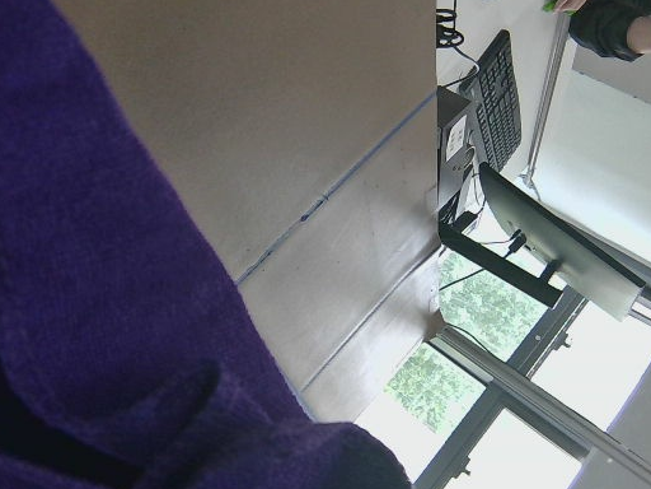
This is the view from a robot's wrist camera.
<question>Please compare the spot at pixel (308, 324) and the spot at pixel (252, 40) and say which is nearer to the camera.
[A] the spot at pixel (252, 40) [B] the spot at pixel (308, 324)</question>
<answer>[A] the spot at pixel (252, 40)</answer>
